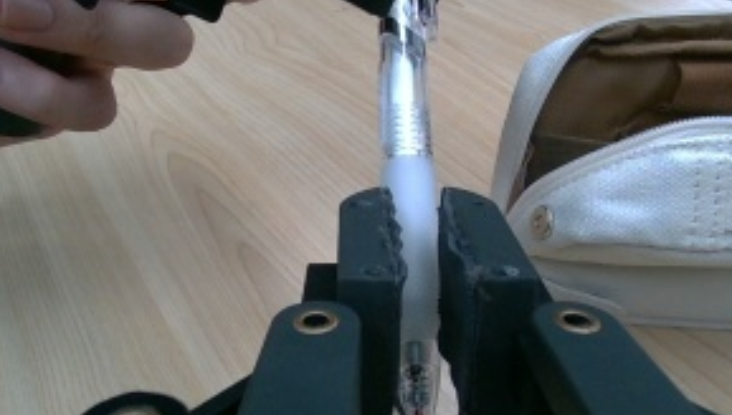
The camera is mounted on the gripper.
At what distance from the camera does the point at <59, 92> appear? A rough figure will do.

7 inches

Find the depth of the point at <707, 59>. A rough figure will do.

8 inches

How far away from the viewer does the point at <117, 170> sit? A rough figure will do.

12 inches

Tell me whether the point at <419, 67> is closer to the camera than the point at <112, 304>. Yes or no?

Yes

